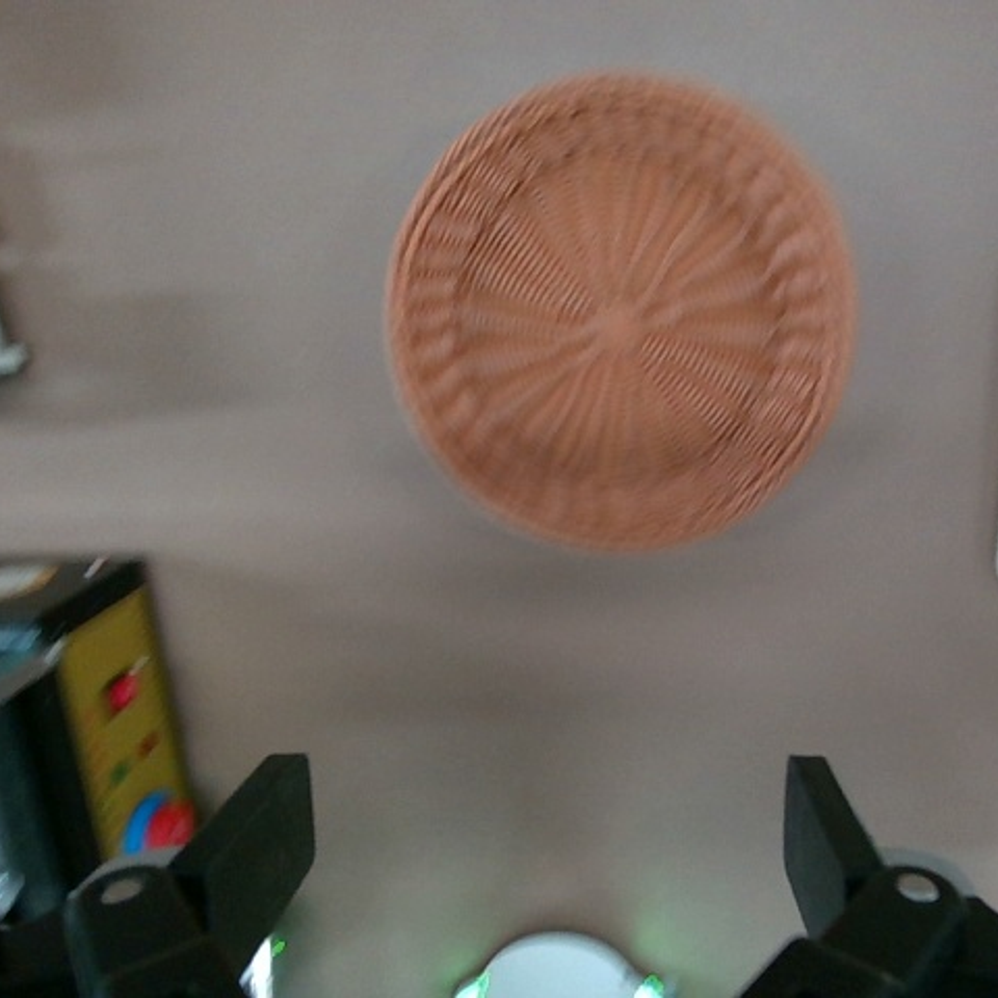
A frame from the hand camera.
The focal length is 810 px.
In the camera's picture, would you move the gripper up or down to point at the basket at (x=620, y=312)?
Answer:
up
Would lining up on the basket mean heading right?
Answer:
yes
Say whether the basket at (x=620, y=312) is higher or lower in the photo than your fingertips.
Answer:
higher
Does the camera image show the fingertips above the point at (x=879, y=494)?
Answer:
no
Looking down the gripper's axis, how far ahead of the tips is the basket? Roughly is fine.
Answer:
41 cm
